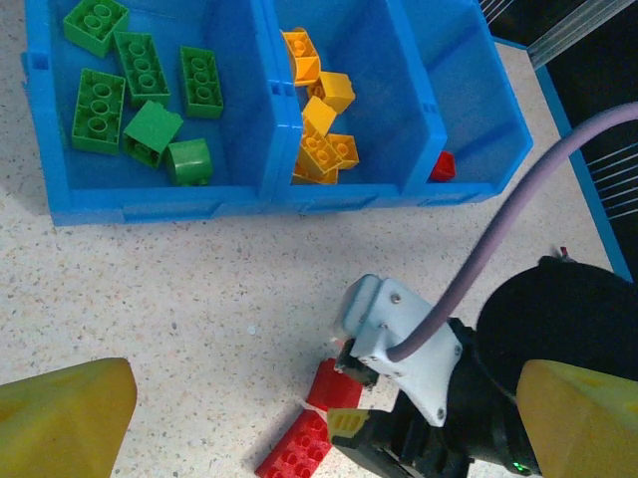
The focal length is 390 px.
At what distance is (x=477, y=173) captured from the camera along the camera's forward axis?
481 millimetres

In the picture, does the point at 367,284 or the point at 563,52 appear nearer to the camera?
the point at 367,284

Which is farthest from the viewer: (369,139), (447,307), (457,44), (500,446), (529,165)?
(529,165)

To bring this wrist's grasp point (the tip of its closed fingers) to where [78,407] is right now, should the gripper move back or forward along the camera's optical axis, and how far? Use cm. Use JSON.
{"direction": "back", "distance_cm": 1.9}

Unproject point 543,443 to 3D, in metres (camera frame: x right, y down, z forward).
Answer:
(0.049, 0.045, 0.083)

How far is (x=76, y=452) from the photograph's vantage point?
7.3 centimetres

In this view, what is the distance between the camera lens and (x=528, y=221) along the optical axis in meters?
0.577

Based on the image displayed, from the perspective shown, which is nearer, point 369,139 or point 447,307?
point 447,307

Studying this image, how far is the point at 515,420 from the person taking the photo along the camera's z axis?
19.2 cm

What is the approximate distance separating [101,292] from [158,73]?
194 mm

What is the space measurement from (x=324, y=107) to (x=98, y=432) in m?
0.373

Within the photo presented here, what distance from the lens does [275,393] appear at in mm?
327

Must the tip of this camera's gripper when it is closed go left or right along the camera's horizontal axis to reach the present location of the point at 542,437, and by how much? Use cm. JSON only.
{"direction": "right", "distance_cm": 4.8}

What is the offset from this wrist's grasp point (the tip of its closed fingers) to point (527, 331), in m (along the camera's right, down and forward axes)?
(0.076, 0.000, 0.049)

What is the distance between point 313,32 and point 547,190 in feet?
1.482

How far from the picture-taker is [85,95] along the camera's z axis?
30.9cm

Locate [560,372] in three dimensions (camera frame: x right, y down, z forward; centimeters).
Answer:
(5.0, 2.8, 8.0)

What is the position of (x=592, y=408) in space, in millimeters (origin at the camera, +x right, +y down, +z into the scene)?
(49, 30, 68)

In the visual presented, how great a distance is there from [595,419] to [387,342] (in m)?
0.126

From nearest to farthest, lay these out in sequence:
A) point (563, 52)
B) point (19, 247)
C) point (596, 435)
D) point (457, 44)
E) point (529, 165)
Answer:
1. point (596, 435)
2. point (19, 247)
3. point (457, 44)
4. point (529, 165)
5. point (563, 52)

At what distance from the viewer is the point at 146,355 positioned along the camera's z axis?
0.951 feet

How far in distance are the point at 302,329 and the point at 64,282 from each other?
19.3cm

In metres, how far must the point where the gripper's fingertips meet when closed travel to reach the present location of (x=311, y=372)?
0.268

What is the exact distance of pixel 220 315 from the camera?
325mm

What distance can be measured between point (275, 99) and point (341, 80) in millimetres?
178

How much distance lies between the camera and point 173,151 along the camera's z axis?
31.4 centimetres

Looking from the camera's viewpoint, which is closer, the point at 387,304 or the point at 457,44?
the point at 387,304
